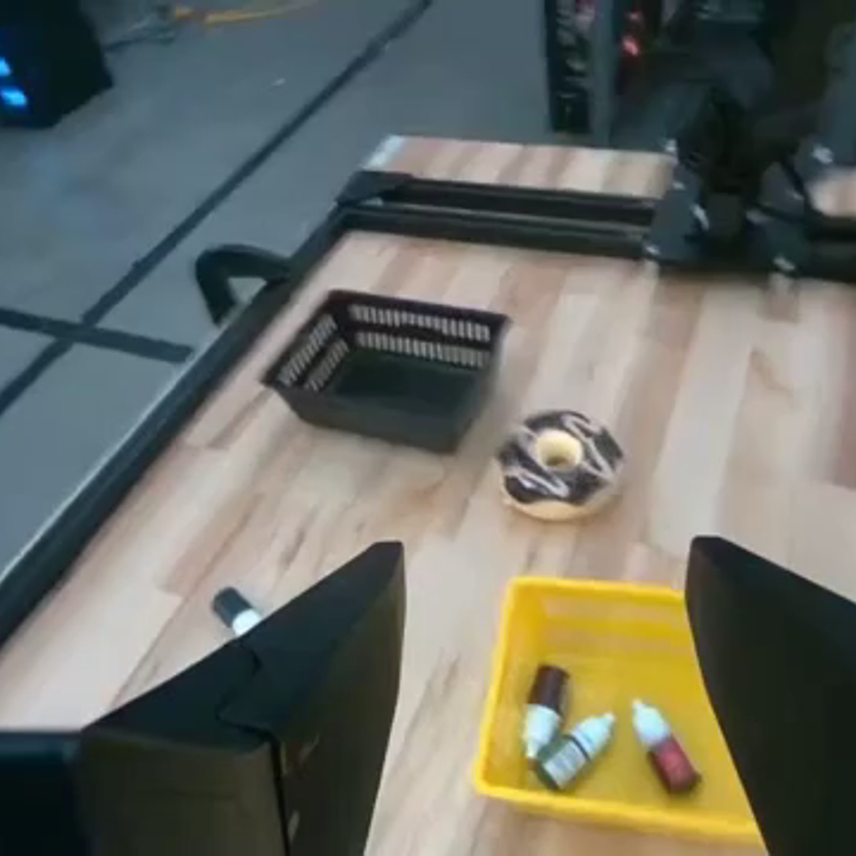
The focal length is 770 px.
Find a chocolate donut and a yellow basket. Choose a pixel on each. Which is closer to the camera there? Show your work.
Chocolate donut: pixel (562, 452), depth: about 51.3 cm
Yellow basket: pixel (605, 628), depth: about 42.3 cm
Comparison: 42.3 < 51.3
Answer: yellow basket
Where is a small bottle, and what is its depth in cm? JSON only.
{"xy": [678, 773], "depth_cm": 37.1}
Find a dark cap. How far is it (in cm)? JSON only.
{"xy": [545, 693], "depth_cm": 40.6}
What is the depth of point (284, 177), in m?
2.801
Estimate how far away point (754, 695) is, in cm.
8.6
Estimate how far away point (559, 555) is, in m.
0.486
